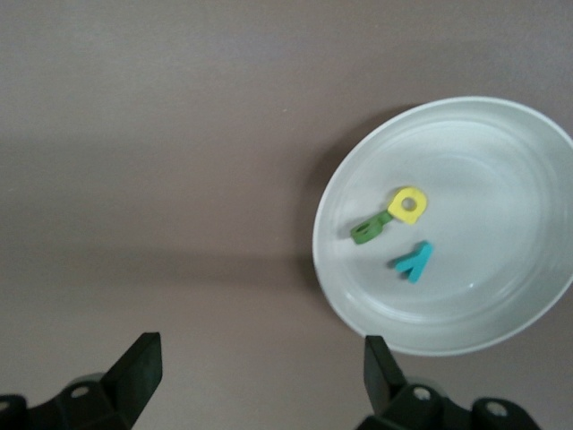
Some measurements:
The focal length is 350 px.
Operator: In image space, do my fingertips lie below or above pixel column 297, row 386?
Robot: Above
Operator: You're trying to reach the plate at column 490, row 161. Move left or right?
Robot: right
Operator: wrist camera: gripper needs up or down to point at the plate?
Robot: up
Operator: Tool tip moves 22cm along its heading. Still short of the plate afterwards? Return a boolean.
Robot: False
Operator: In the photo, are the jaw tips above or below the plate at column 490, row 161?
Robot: Below
